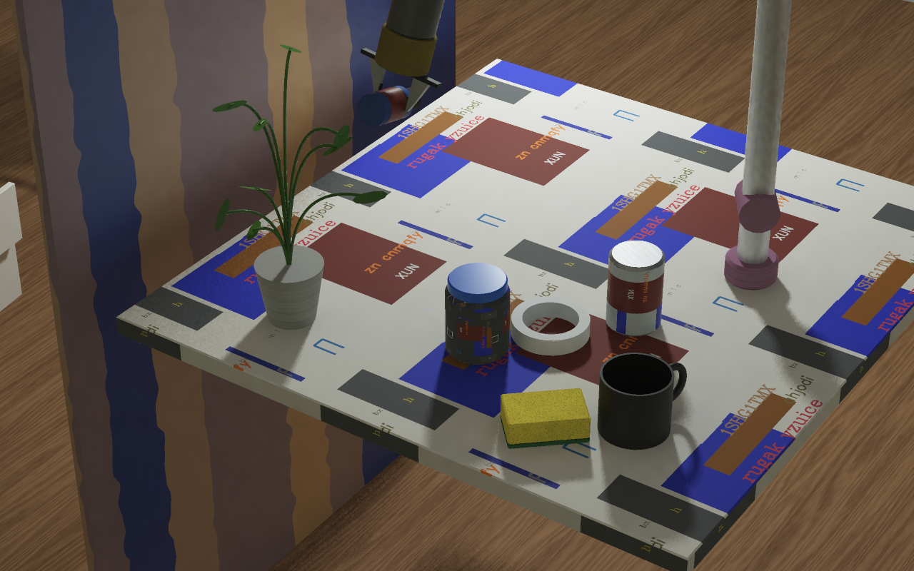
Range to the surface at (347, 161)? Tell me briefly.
Maybe 10.0 ft.
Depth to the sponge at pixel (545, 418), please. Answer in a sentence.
It's roughly 8.0 ft from the lens.
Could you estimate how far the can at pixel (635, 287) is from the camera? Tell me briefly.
About 8.6 ft.
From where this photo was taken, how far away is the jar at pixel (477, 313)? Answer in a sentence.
That's 8.4 ft.
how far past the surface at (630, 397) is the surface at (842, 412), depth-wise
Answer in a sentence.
That's about 4.5 ft.
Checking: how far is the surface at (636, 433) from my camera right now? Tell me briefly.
Looks like 8.0 ft.
